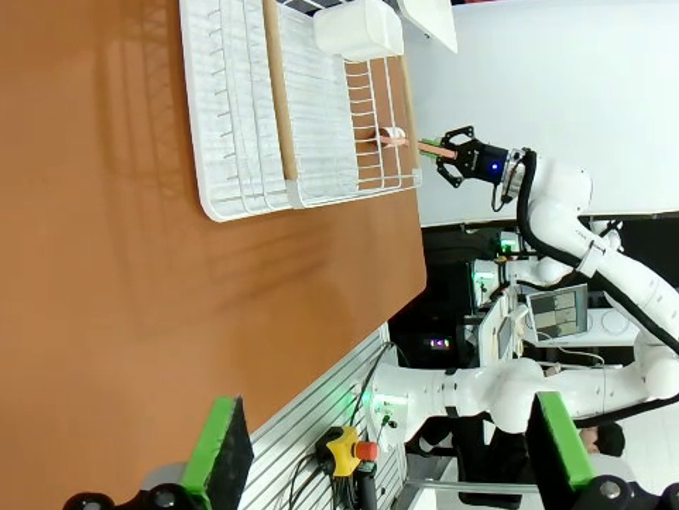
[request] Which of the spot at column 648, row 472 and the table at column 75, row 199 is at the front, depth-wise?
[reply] table at column 75, row 199
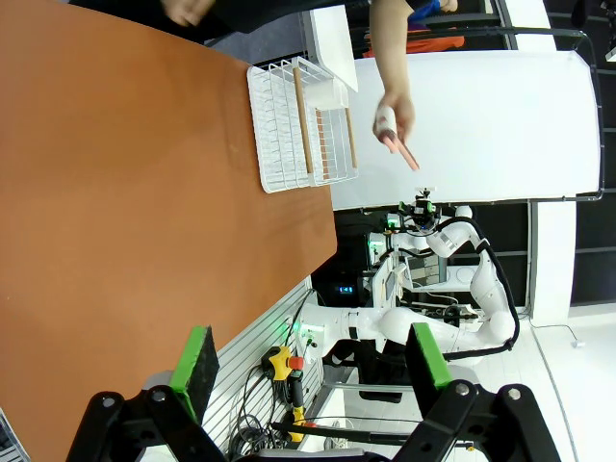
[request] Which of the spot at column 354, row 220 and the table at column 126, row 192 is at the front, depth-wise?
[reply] table at column 126, row 192
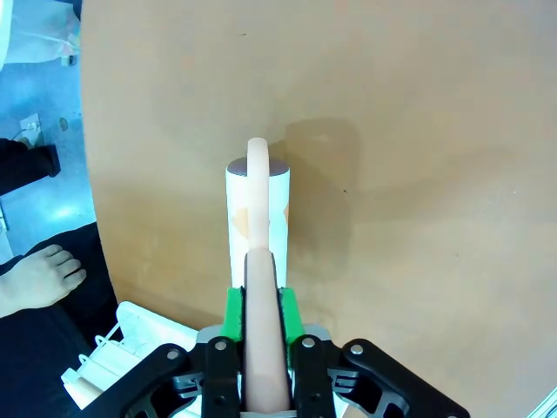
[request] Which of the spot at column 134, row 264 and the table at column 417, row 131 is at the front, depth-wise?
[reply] table at column 417, row 131
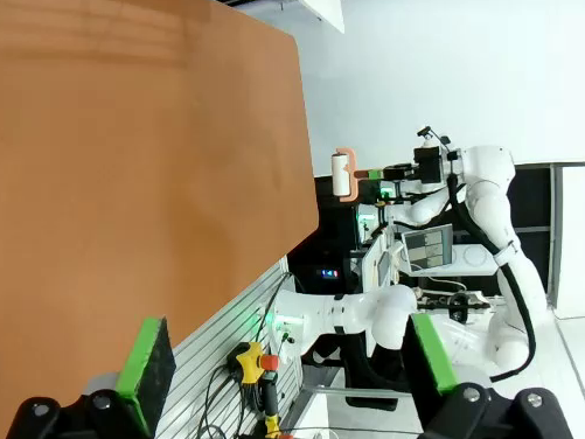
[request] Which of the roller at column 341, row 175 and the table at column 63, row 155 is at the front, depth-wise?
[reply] table
